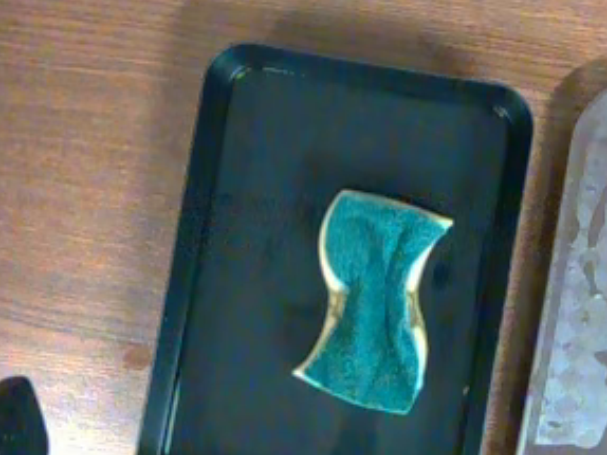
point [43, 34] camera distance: 45.0 centimeters
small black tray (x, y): [240, 212]
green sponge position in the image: [379, 301]
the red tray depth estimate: Not found
